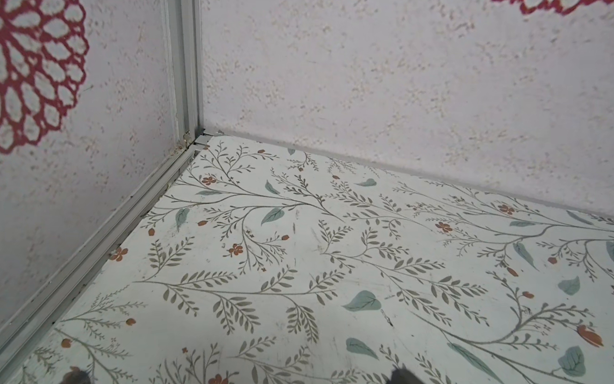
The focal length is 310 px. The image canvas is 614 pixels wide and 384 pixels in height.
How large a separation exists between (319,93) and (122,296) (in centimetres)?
34.1

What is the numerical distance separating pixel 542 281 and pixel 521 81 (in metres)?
0.21

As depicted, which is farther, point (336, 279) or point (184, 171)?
point (184, 171)

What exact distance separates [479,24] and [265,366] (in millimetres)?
390

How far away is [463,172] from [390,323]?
284 millimetres

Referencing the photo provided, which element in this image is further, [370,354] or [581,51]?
[581,51]

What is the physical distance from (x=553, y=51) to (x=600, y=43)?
1.37 inches

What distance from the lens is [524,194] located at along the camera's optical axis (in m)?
0.46

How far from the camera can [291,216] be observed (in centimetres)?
33.0

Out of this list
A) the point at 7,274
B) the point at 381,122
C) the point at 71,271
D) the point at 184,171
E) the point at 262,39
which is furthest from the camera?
the point at 381,122

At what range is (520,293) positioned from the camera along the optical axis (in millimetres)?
307

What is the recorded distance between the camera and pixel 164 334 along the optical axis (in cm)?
20.5

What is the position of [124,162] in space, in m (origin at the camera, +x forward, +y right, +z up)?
(0.348, -0.225, 0.035)

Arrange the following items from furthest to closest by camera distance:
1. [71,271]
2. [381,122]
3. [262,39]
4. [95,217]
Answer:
[381,122] → [262,39] → [95,217] → [71,271]

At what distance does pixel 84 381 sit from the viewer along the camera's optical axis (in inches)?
3.00

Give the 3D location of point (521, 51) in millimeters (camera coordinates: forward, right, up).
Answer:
(395, 222, 139)

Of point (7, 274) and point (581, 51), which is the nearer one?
point (7, 274)

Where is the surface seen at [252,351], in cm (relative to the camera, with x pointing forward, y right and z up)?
(21.2, -4.0, -10.7)

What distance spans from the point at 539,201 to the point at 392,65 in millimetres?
246

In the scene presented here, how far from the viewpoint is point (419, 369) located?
232 mm

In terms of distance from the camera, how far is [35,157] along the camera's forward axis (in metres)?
0.23

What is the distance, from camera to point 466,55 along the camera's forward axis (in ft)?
1.32

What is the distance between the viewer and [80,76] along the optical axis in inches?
10.36
